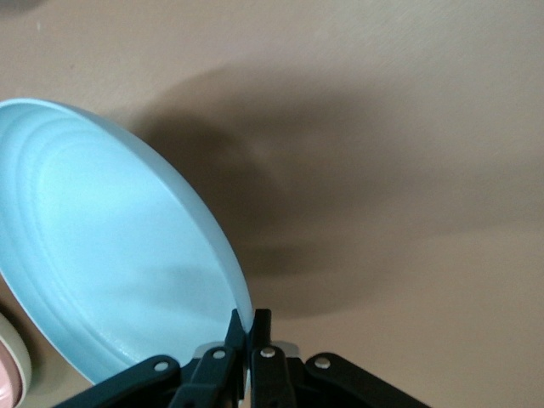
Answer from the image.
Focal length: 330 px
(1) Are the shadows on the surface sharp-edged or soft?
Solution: Soft and blurry
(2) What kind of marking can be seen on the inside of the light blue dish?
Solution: Faint curved rings
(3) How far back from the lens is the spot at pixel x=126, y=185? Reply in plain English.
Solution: The depth is 0.153 meters.
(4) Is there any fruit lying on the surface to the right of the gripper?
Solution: No, that part of the surface is empty.
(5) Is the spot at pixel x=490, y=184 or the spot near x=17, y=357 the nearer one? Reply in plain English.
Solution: The spot at pixel x=490, y=184 is the nearer one.
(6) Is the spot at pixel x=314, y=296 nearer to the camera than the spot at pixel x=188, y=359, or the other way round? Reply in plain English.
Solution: The spot at pixel x=188, y=359 is nearer the lens.
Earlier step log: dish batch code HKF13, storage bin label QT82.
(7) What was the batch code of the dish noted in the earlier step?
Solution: HKF13
